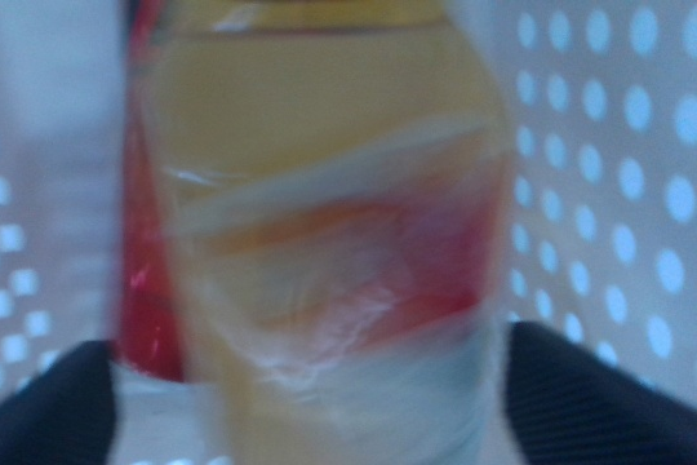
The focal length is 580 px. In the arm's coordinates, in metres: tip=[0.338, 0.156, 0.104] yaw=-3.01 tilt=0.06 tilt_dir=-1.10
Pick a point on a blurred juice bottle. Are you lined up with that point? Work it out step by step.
Blurred juice bottle: at (322, 221)
Going straight down, the gripper lands at: (301, 214)
Error right in the picture ~ 0.008 m
Error up in the picture ~ -0.003 m
Picture right, in the arm's axes = (cos(yaw), sin(yaw)) = (cos(-3.01), sin(-3.01)) = (-0.991, -0.131)
Picture up, in the arm's axes = (-sin(yaw), cos(yaw)) = (0.131, -0.991)
Move = error right * picture right + error up * picture up = 0.008 * (-0.991, -0.131) + (-0.003) * (0.131, -0.991) = (-0.008, 0.002) m
Target = tip + move = (0.338, 0.156) + (-0.008, 0.002) = (0.330, 0.158) m
Length of the move = sqrt((-0.008)**2 + 0.002**2) = 0.008 m
Lined up (within 0.02 m)? 0.008 < 0.02, so yes
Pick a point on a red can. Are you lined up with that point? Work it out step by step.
Red can: at (150, 284)
Going straight down, the gripper lands at: (301, 214)
Error right in the picture ~ -0.059 m
Error up in the picture ~ -0.022 m
Picture right, in the arm's axes = (cos(yaw), sin(yaw)) = (cos(-3.01), sin(-3.01)) = (-0.991, -0.131)
Picture up, in the arm's axes = (-sin(yaw), cos(yaw)) = (0.131, -0.991)
Move = error right * picture right + error up * picture up = -0.059 * (-0.991, -0.131) + (-0.022) * (0.131, -0.991) = (0.056, 0.030) m
Target = tip + move = (0.338, 0.156) + (0.056, 0.030) = (0.394, 0.186) m
Length of the move = sqrt(0.056**2 + 0.030**2) = 0.064 m
Lined up (within 0.02 m)? 0.064 >= 0.02, so no
